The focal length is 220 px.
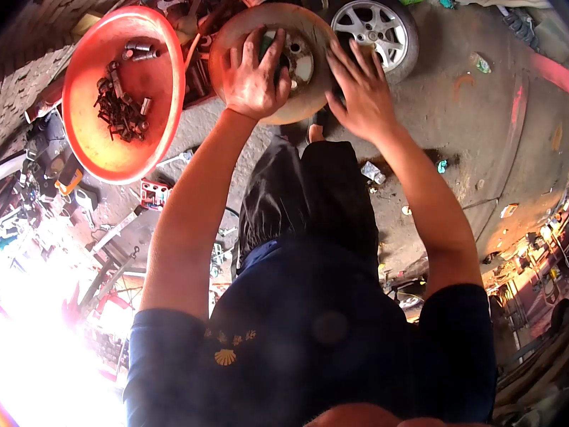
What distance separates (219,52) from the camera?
291 mm

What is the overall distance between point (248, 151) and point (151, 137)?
0.899 metres

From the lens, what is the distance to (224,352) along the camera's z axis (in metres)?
0.189

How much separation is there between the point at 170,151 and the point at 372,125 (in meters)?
1.362

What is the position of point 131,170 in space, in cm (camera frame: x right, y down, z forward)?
(-33.1, -9.3, 38.0)

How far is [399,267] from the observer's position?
2195 millimetres

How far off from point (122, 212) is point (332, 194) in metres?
1.989

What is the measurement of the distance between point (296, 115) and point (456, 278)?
0.412 m

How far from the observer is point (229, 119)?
33.7cm

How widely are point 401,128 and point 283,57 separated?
0.236m

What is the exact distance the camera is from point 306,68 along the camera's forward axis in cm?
31.6

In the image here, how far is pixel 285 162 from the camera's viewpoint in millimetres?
769

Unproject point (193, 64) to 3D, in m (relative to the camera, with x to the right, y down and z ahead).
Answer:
(-0.207, -0.334, 0.376)

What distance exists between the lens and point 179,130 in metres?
1.181

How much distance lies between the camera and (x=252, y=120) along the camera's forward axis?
1.179 ft

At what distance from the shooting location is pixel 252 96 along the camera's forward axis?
1.044ft

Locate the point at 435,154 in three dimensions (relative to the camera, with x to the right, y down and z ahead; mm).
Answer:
(1063, -418, 1231)
